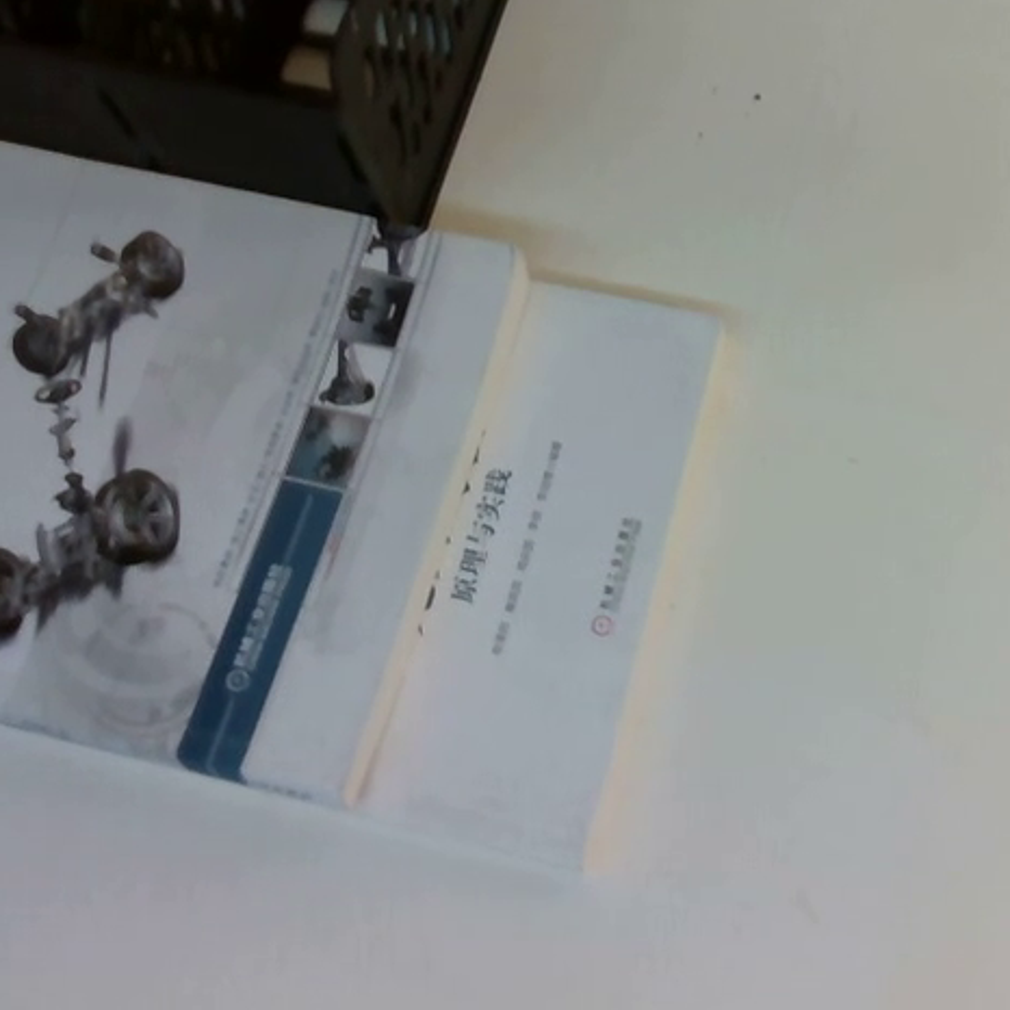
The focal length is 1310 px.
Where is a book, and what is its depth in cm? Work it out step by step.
Pixel: (245, 386)
Edges: (152, 757), (265, 199)
Size in pixels = sqrt((265 - 152)**2 + (757 - 199)**2) = 569 px
Real size ~ 19.1 cm
Depth = focal length * real size / size in pixels = 1310 * 19.1 / 569 = 44.0 cm
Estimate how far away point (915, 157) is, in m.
0.482
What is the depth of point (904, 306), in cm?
46.2
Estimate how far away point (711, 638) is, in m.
0.425
